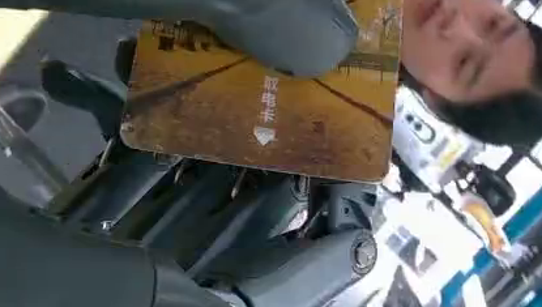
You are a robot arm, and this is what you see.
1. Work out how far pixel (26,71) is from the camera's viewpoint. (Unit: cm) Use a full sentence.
Pixel (26,71) lies at roughly 205.2 centimetres from the camera.
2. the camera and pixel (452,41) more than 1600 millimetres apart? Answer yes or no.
No.
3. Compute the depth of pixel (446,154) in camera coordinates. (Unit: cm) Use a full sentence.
The z-distance from the camera to pixel (446,154) is 199.8 centimetres.
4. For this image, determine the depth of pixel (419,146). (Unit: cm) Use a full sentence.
Pixel (419,146) sits 203.0 centimetres from the camera.
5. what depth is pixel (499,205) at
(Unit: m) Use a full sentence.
Looking through the camera, pixel (499,205) is about 2.109 metres away.
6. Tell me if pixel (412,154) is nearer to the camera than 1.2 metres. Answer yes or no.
No.
